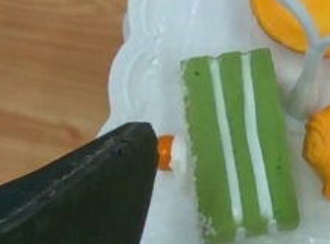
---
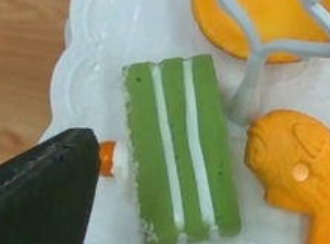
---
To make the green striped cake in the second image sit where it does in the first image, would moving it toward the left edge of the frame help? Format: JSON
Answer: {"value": "no"}
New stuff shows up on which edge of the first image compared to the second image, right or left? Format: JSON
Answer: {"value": "left"}
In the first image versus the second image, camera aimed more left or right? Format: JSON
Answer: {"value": "left"}
